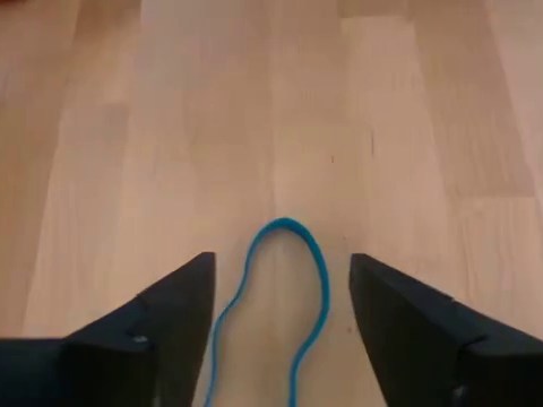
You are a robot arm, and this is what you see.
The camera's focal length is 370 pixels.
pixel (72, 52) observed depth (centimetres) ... 24.8
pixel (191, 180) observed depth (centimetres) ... 21.4
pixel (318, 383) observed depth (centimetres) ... 17.8
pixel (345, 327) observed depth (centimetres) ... 18.6
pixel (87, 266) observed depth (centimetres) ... 20.0
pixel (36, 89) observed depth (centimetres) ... 23.9
